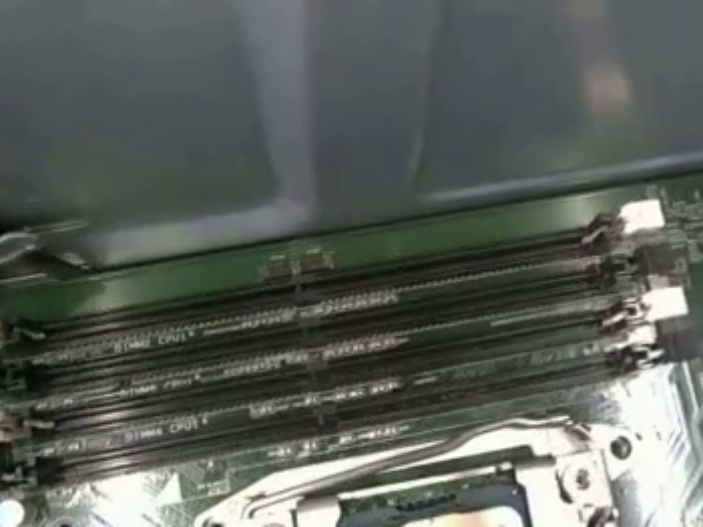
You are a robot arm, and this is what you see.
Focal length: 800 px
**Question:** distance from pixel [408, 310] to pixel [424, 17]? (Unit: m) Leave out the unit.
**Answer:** 0.086

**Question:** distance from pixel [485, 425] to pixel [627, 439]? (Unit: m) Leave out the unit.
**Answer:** 0.035

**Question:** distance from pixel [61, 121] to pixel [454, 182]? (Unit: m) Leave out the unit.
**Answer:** 0.087

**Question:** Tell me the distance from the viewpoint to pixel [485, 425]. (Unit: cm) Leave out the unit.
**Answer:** 18.1

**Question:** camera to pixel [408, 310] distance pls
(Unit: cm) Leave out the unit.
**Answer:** 18.8

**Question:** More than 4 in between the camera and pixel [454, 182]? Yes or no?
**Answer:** yes

